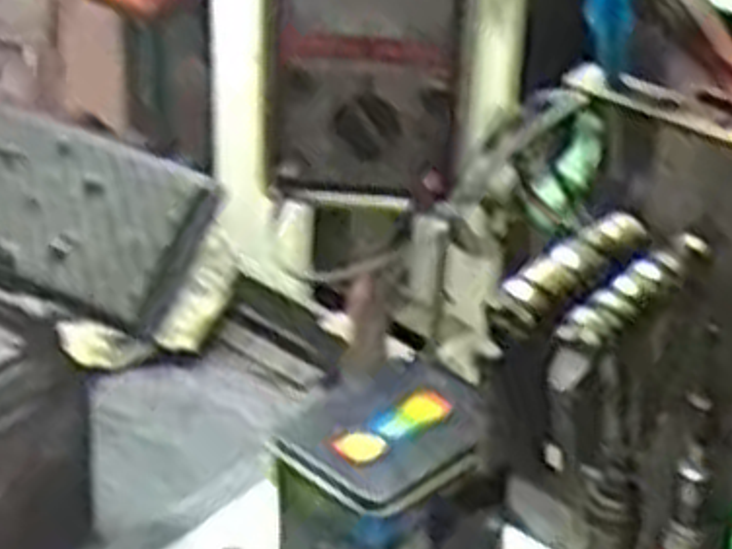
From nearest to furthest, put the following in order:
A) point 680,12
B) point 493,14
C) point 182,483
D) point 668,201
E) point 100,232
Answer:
point 680,12
point 668,201
point 100,232
point 182,483
point 493,14

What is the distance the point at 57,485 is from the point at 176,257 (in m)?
0.195

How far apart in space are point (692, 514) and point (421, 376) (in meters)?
0.190

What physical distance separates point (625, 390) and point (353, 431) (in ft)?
0.521

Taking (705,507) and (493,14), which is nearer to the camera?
(705,507)

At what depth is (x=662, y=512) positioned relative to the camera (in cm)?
85.5

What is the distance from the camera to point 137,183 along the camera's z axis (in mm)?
902

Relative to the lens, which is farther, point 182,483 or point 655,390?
point 182,483

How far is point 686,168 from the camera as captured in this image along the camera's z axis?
0.787 metres

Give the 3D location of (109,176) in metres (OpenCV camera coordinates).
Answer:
(-0.154, -0.059, 0.913)

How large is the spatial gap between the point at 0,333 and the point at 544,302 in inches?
13.92

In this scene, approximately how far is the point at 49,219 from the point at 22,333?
75 millimetres

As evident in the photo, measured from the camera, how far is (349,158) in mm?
872

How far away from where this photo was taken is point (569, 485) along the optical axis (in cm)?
86.8

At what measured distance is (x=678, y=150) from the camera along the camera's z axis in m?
0.784

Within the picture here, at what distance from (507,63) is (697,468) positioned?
76.2 cm

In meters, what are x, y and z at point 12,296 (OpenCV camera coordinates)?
(-0.216, 0.014, 0.933)

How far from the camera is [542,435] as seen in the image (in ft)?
2.648

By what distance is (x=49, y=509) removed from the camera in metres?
0.980

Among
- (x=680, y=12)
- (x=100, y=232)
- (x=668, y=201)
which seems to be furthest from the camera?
(x=100, y=232)

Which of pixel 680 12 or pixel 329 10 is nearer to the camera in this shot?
pixel 680 12

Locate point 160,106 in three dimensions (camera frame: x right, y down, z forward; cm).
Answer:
(-24.3, -20.0, 179.4)

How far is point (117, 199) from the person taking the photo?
0.915 metres
